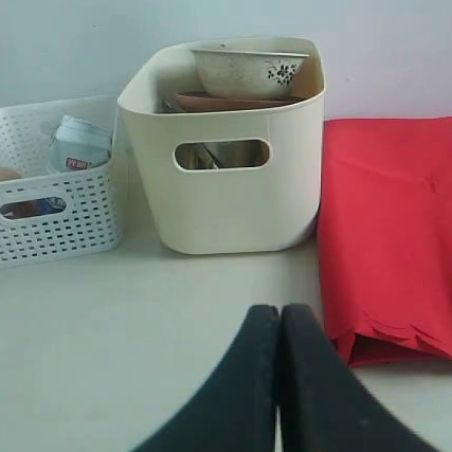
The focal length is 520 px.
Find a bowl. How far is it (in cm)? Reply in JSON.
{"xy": [230, 74], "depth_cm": 51.6}
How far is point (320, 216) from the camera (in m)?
0.48
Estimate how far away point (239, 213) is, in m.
0.45
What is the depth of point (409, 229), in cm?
47.0
